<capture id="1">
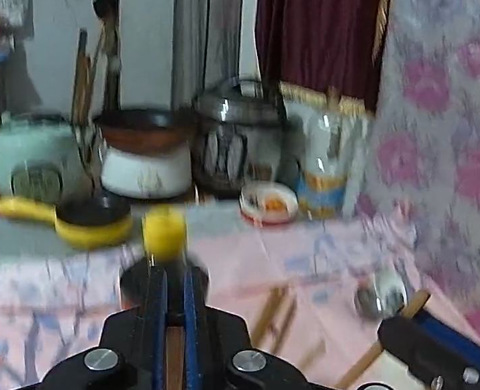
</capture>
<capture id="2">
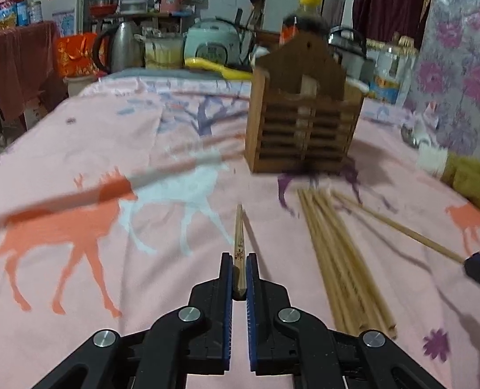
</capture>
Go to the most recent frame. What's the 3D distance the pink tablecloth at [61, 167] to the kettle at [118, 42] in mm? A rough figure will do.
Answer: 792 millimetres
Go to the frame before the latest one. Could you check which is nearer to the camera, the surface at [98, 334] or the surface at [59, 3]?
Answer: the surface at [98, 334]
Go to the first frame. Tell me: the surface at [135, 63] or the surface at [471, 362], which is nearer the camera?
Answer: the surface at [471, 362]
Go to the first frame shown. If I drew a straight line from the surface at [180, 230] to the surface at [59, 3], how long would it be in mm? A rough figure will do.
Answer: 2265 millimetres
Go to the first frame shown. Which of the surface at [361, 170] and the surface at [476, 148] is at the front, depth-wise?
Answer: the surface at [476, 148]
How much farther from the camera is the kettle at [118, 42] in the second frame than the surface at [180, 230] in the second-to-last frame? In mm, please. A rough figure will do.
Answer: 540 millimetres
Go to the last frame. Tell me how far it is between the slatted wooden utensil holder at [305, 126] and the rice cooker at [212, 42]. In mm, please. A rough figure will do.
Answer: 718 millimetres
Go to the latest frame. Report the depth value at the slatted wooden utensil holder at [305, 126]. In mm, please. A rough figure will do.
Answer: 346 millimetres
